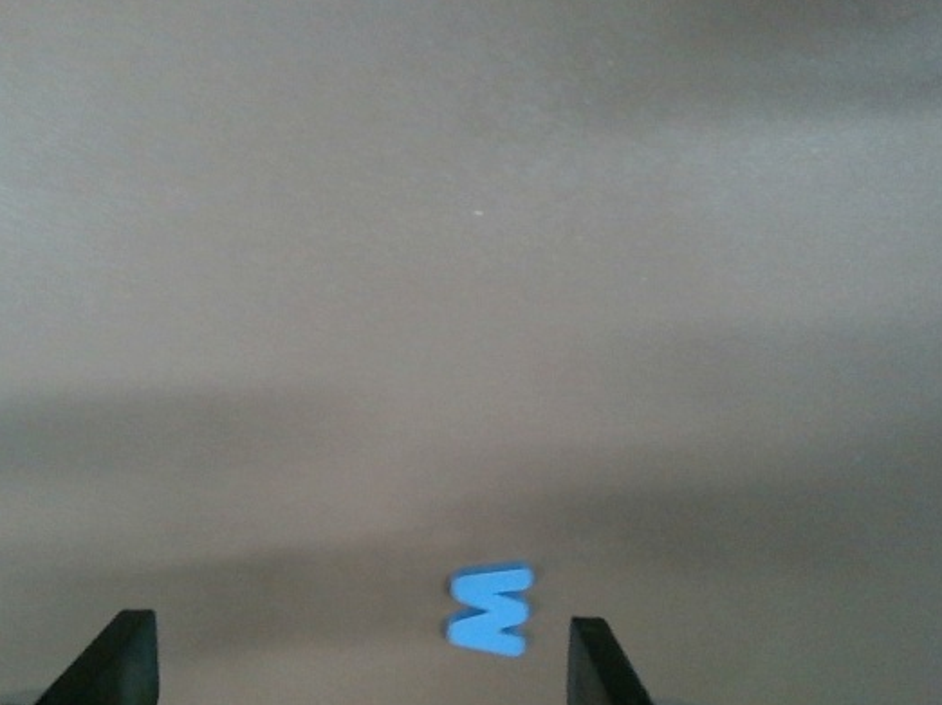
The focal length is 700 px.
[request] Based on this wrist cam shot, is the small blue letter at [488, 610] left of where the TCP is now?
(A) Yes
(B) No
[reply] (B)
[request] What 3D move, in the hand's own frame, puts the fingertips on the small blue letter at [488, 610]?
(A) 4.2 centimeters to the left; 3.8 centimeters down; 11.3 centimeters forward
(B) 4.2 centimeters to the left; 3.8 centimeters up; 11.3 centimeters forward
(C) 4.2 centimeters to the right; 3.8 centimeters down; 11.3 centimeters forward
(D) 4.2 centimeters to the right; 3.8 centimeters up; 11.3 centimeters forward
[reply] (C)
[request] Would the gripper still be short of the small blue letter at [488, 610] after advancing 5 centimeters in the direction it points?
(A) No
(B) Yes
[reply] (B)
